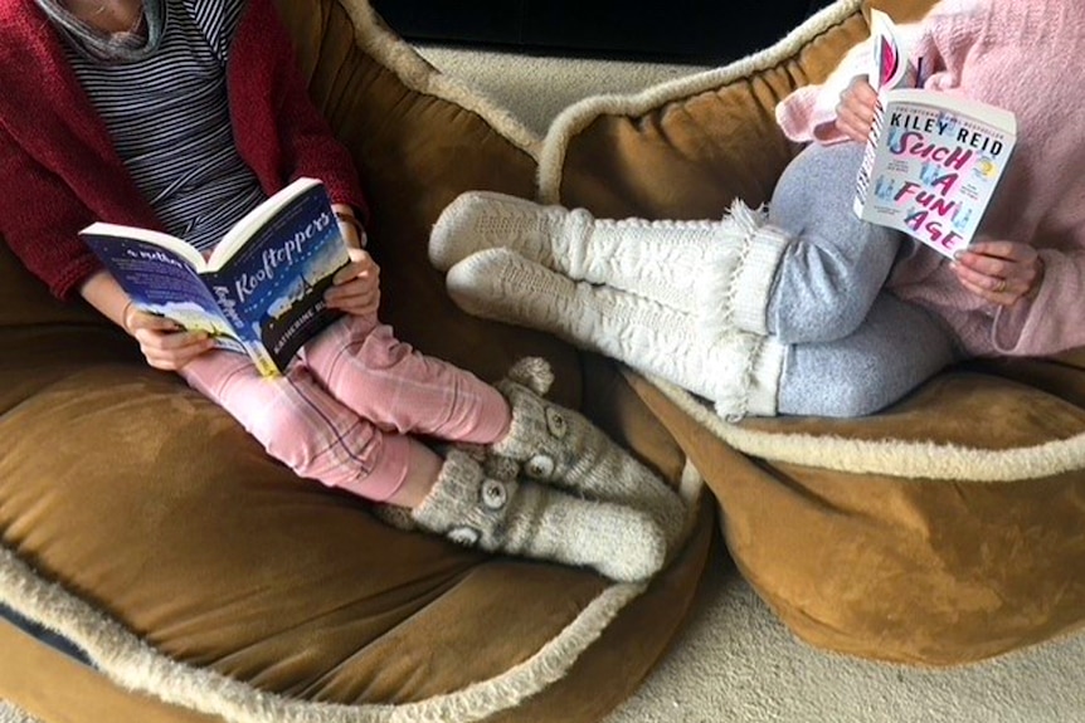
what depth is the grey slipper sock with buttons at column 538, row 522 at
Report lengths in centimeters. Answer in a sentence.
In camera coordinates, the grey slipper sock with buttons at column 538, row 522 has a depth of 162.0cm.
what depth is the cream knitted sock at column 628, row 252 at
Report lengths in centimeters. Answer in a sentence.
In camera coordinates, the cream knitted sock at column 628, row 252 has a depth of 172.8cm.
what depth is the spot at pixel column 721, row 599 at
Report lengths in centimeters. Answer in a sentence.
In camera coordinates, the spot at pixel column 721, row 599 has a depth of 175.1cm.
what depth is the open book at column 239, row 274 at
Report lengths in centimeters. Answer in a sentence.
In camera coordinates, the open book at column 239, row 274 has a depth of 139.4cm.
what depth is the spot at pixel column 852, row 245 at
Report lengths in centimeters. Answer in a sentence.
In camera coordinates, the spot at pixel column 852, row 245 has a depth of 164.4cm.
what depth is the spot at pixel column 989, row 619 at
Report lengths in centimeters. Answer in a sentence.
In camera coordinates, the spot at pixel column 989, row 619 has a depth of 156.4cm.
